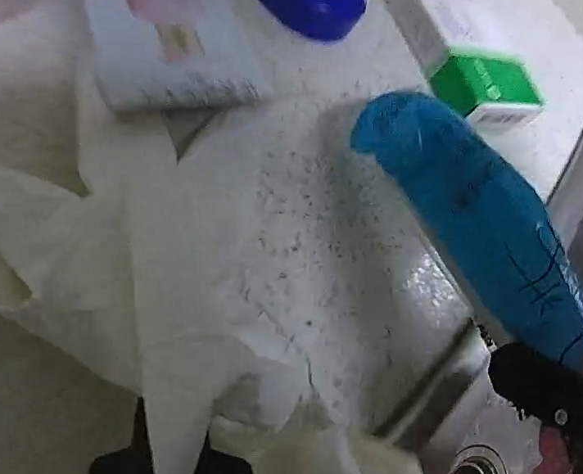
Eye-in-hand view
[INFO] camera range to point (276, 316): 6.2 inches
[INFO] point (92, 326) depth value: 4.5 inches
[INFO] less depth (point (386, 272) vs point (96, 110)): point (96, 110)
[INFO] camera depth of point (69, 18): 6.4 inches
[INFO] viewer distance to point (567, 218): 9.9 inches
[INFO] point (413, 241) distance from viewpoint: 7.6 inches
